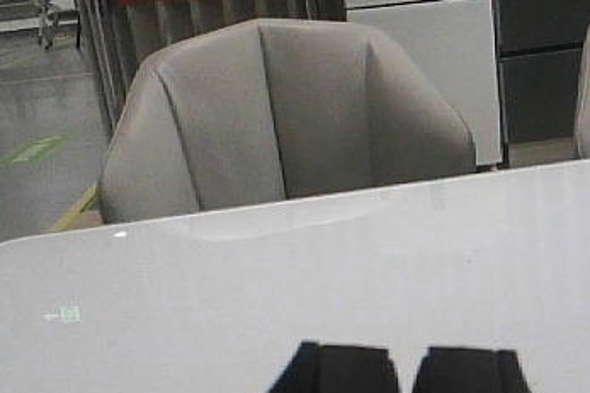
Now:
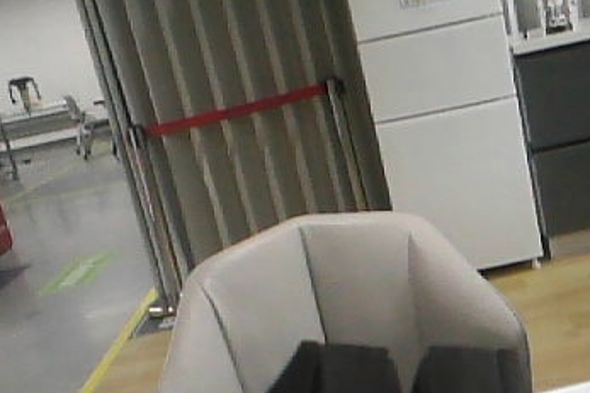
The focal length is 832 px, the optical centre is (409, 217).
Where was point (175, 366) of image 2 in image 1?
[124, 141]
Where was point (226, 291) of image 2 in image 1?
[181, 78]
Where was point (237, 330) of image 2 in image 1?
[188, 118]
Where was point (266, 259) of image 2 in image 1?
[222, 54]
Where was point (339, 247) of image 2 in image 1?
[297, 50]
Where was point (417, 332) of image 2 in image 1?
[368, 139]
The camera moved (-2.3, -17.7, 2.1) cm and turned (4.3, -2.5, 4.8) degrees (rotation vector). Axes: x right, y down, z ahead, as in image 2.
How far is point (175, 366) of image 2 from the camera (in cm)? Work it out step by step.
Match in image 1: (124, 141)
Lens distortion: small
Corrected for the turn = (124, 141) rotated by (-4.3, 2.5, -4.8) degrees = (162, 226)
Shift in y = 226 - 366 = -140 px
Pixels from centre = 226 - 217 = 9 px
Depth = (focal length * move down - pixels from centre * move ahead) / shift = (832 * (-17.7) - 9 * 2.1) / (-140) = (-14726.4 - 18.9) / (-140) = -14745.3 / (-140) = 105.3 cm
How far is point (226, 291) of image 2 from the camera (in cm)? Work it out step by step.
Match in image 1: (181, 78)
Lens distortion: small
Corrected for the turn = (181, 78) rotated by (-4.3, 2.5, -4.8) degrees = (213, 160)
Shift in y = 160 - 291 = -131 px
Pixels from centre = 160 - 217 = -57 px
Depth = (focal length * move down - pixels from centre * move ahead) / shift = (832 * (-17.7) - (-57) * 2.1) / (-131) = (-14726.4 - (-119.7)) / (-131) = -14606.7 / (-131) = 111.5 cm
